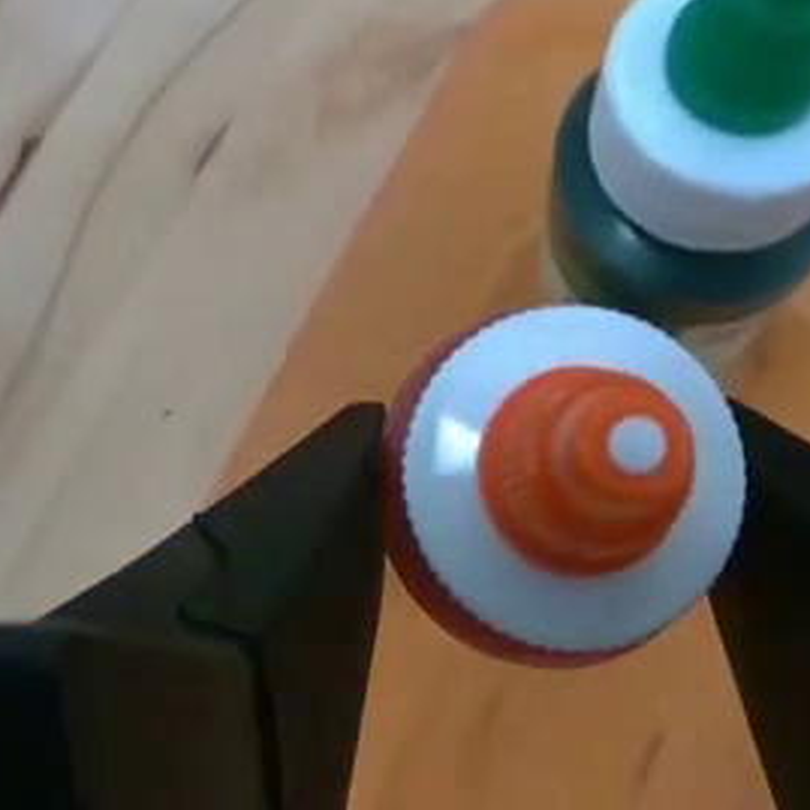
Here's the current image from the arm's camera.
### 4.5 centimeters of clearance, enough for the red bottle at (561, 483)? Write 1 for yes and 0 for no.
1

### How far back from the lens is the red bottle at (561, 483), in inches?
approximately 3.0 inches

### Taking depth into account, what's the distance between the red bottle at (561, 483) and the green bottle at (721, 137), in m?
approximately 0.036 meters

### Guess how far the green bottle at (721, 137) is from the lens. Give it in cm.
approximately 9.0 centimeters

